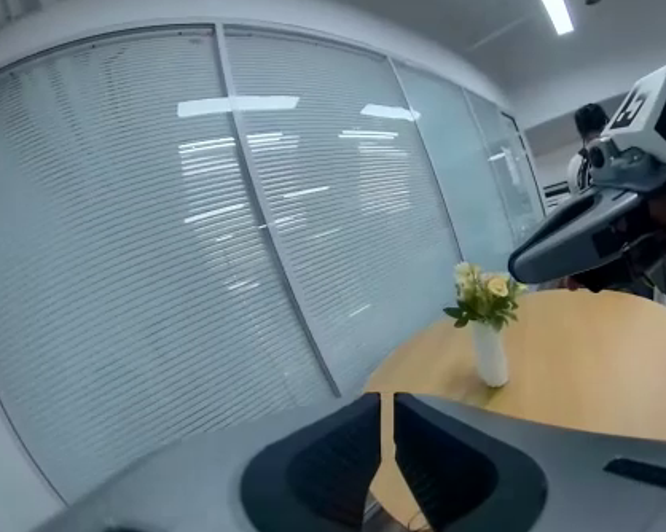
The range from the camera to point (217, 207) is 31 in.
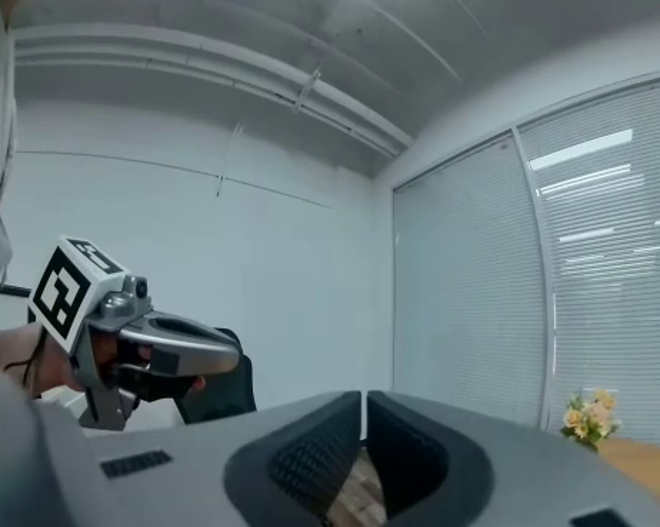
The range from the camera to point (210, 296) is 50 in.
